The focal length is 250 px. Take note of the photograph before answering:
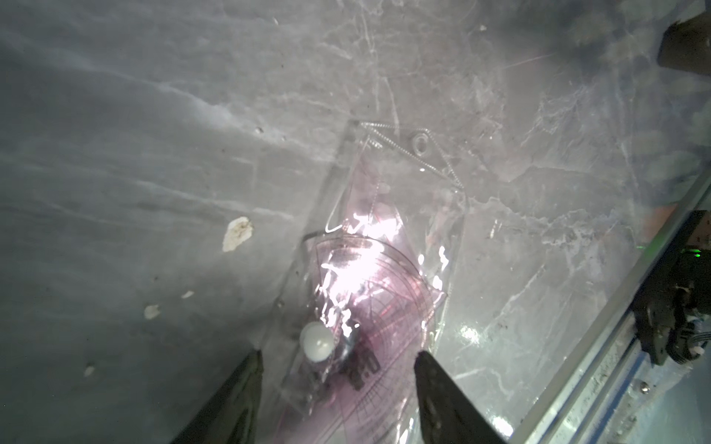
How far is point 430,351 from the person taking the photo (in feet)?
0.436

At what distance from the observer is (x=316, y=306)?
0.348ft

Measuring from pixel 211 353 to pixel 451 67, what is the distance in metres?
0.172

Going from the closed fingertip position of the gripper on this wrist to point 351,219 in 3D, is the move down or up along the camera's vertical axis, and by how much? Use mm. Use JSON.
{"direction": "up", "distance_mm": 52}

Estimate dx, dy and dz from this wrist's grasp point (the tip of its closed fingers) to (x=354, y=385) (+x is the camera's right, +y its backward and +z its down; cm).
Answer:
(0.5, -1.9, 1.9)

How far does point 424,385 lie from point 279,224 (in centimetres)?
7.5

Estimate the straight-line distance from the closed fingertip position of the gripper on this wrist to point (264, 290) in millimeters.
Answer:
41

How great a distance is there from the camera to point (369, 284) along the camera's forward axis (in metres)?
0.116

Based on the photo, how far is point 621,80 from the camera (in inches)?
8.80

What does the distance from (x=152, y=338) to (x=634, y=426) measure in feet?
1.276

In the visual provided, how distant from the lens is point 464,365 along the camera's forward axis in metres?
0.144

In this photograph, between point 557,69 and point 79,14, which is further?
point 557,69

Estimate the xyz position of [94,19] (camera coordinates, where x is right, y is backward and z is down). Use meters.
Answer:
(-0.077, -0.076, -0.059)

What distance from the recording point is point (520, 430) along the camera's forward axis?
0.545 feet

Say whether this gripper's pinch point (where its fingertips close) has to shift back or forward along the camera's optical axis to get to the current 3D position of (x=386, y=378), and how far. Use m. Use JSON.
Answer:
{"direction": "forward", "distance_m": 0.026}

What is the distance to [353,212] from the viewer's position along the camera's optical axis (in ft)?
0.370

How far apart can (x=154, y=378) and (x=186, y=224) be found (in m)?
0.049

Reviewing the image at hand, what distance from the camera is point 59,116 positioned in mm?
73

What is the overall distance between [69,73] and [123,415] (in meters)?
0.101

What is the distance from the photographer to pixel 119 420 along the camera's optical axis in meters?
0.079

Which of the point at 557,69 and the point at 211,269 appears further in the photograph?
the point at 557,69

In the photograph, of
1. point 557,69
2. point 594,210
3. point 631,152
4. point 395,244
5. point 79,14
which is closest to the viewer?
point 79,14

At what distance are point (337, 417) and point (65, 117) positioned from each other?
14.2 centimetres

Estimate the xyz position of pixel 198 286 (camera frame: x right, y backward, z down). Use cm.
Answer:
(-5.1, -8.8, 2.1)

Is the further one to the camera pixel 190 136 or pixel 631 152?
pixel 631 152

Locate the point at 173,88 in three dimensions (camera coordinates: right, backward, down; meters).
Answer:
(-0.058, -0.085, -0.043)

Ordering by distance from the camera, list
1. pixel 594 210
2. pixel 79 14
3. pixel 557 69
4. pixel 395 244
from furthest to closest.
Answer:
1. pixel 594 210
2. pixel 557 69
3. pixel 395 244
4. pixel 79 14
